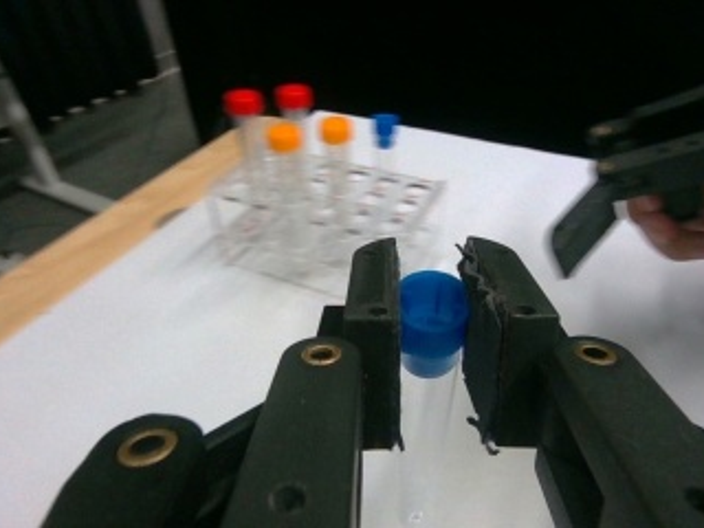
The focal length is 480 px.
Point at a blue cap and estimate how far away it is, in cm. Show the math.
Position in the image: (434, 309)
Opposite edges: (434, 271), (434, 377)
Size in pixels = 377 − 271 = 106 px
Real size ≈ 2.2 cm
Distance from the camera = focal length × real size / size in pixels = 480 × 2.2 / 106 = 10.0 cm
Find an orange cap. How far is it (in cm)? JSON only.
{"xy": [335, 126], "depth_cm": 30.3}
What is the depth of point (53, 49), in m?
1.92
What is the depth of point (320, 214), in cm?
32.3
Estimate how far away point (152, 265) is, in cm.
38.3
